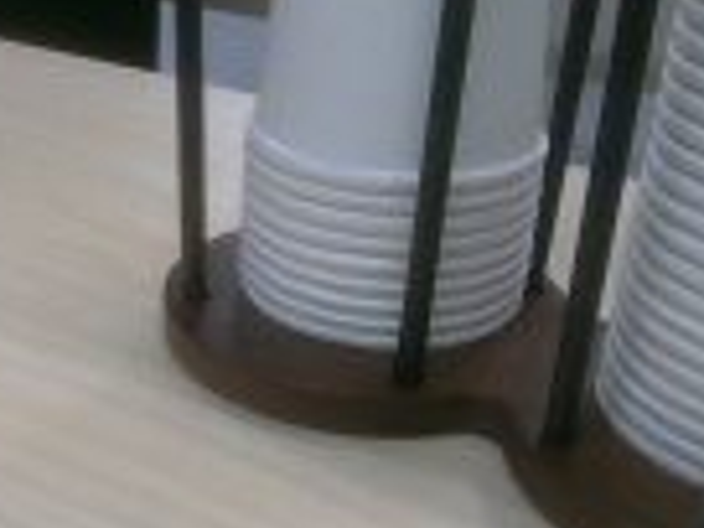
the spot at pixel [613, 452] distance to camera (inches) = 9.6
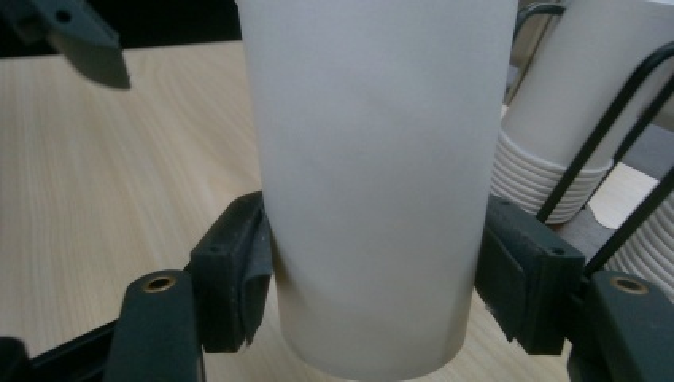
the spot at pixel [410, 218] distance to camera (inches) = 2.4
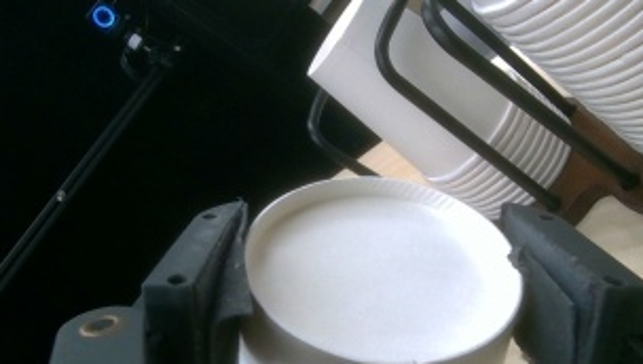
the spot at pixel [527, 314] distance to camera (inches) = 3.3
